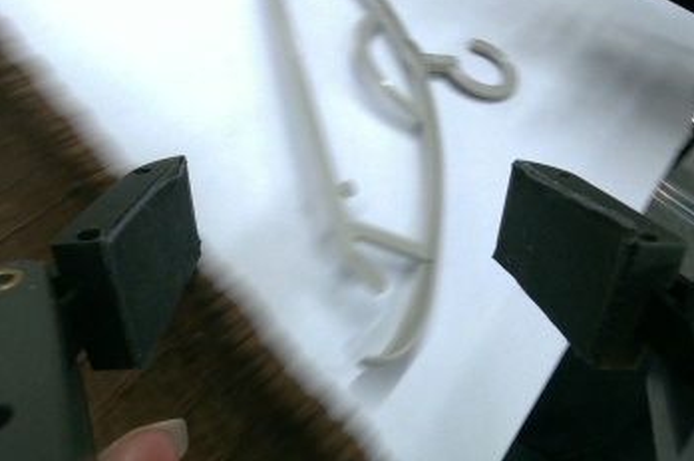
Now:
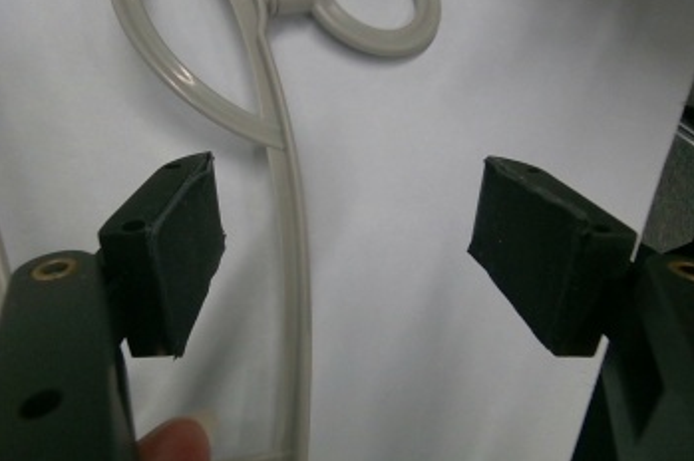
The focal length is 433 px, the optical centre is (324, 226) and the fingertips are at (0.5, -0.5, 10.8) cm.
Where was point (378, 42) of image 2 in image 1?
[483, 89]
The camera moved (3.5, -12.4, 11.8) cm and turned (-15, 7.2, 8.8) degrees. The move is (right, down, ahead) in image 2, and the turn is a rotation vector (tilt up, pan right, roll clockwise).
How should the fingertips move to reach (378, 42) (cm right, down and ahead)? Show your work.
In image 1: (483, 89)
Lens distortion: small
With the camera's turn undone = (483, 89) rotated by (15, -7.2, -8.8) degrees = (407, -64)
Disparity in y = -64 - 42 = -106 px
Pixels from centre = -64 - 226 = -290 px
Depth = (focal length · move down - pixels from centre · move ahead) / disparity = (433 · (-12.4) - (-290) · 11.8) / (-106) = (-5369.2 - (-3422)) / (-106) = -1947.2 / (-106) = 18.4 cm
Right of the camera = (x - centre x) · depth / focal length = (378 - 324) · 18.4 / 433 = 2.3 cm
Down from the camera = (y - centre y) · depth / focal length = (42 - 226) · 18.4 / 433 = -7.8 cm
Offset = (right, down, depth) - fingertips = (2.3, -7.8, 18.4) - (0.5, -0.5, 10.8) = (1.8, -7.3, 7.6) cm
If I closed now, would that point be between the fingertips? no
